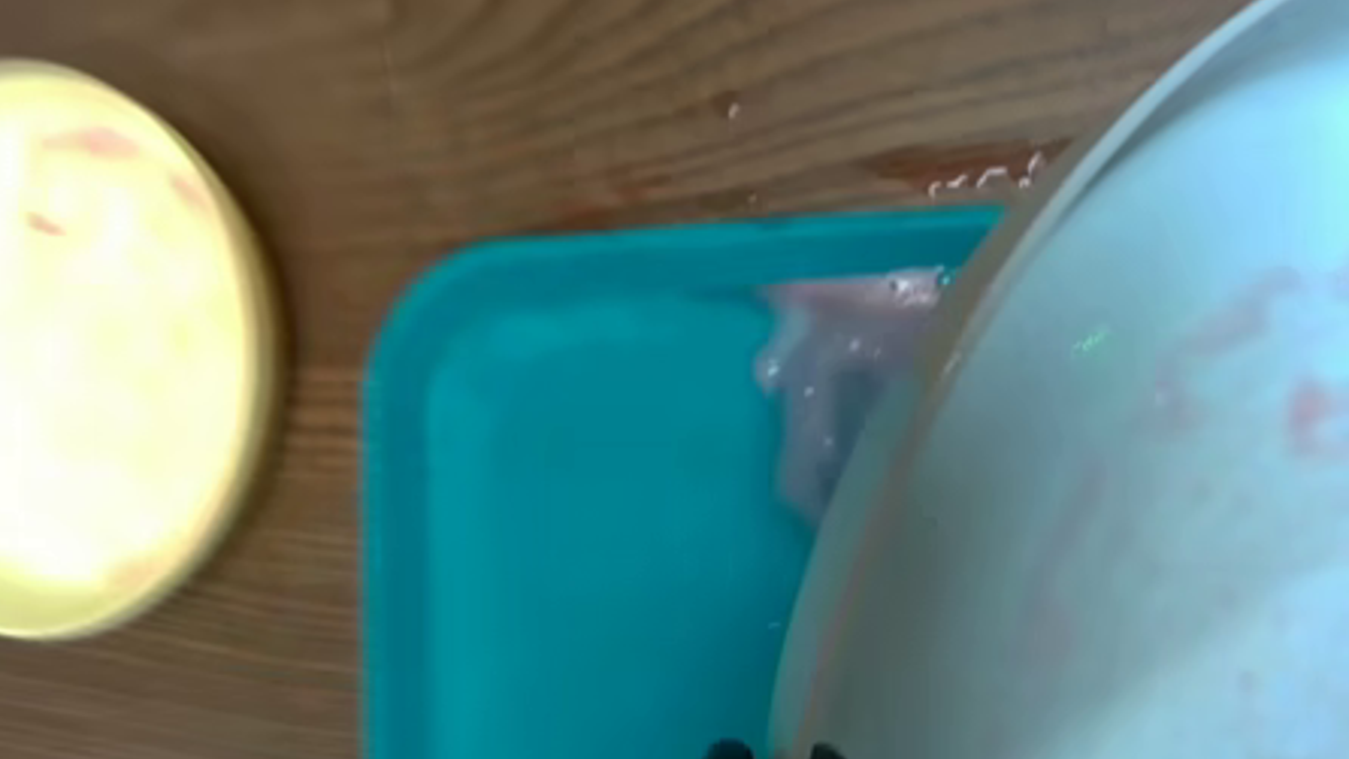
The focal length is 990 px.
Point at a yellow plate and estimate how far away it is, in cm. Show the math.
Location: (37, 319)
Edges: (39, 65), (39, 636)
Apparent size = 636 - 65 = 571 px
Physical size ≈ 19.1 cm
Depth = focal length · physical size / apparent size = 990 · 19.1 / 571 = 33.1 cm
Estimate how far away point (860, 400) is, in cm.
27.8
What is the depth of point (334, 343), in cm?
31.9
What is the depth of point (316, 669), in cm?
31.9
